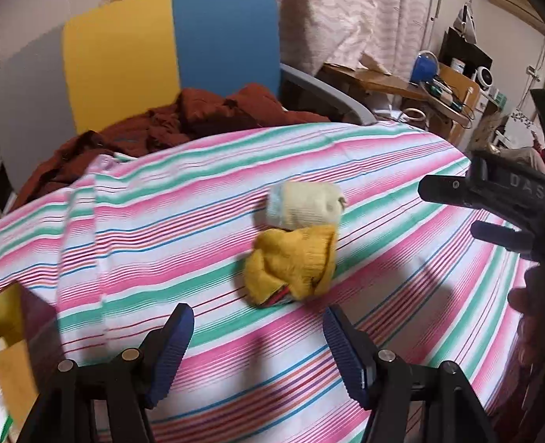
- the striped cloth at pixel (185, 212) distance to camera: 24 centimetres
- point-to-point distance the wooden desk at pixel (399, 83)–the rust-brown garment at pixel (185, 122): 97 centimetres
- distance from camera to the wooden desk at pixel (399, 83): 88 centimetres
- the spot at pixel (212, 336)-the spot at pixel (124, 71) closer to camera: the spot at pixel (212, 336)
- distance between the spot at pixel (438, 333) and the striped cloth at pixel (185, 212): 29 centimetres
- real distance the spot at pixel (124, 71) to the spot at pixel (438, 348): 94 centimetres
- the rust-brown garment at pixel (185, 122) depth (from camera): 53 centimetres
